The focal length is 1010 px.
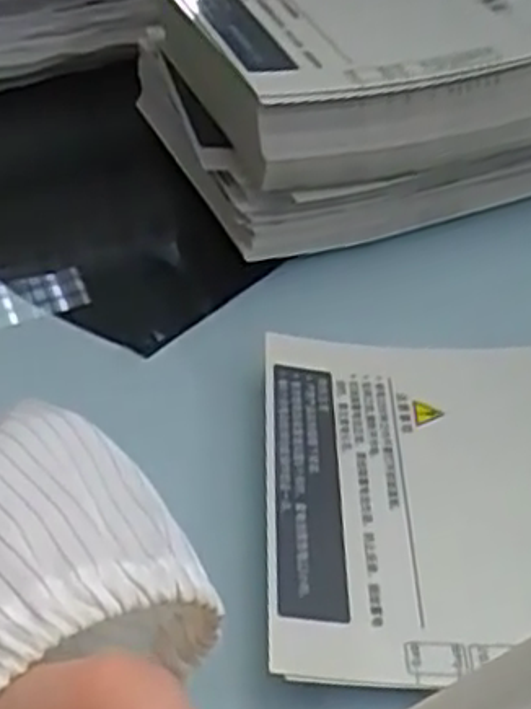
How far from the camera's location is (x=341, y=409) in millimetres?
329

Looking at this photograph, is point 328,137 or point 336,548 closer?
point 336,548

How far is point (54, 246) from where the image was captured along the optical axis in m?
0.54

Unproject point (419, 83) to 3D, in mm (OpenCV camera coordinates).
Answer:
(55, -97, 364)

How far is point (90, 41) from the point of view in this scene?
1.613 ft

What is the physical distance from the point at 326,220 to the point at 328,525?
5.61 inches

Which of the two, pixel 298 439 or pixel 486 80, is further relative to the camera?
pixel 486 80

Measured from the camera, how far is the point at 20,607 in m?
0.20

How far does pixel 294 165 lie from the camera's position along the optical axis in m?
0.35

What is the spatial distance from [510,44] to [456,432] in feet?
0.49

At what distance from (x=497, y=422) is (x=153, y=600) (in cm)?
15.6

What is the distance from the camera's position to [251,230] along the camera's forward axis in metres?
0.39

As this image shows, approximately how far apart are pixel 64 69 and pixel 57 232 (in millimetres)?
85

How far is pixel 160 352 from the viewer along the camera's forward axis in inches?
14.39

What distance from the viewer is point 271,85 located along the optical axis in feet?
1.14

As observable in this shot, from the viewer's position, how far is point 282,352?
34.3 centimetres

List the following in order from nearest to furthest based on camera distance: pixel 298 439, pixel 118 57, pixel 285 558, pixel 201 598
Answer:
pixel 201 598 → pixel 285 558 → pixel 298 439 → pixel 118 57

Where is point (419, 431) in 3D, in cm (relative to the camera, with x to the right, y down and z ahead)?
(5.0, 2.5, 32.8)

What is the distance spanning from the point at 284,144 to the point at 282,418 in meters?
0.10

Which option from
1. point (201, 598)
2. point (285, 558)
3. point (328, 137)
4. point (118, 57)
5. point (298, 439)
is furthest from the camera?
point (118, 57)

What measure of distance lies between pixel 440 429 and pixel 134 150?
0.27 metres

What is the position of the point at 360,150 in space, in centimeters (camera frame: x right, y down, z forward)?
(3.4, -7.2, 36.1)

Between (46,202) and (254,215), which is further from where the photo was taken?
(46,202)
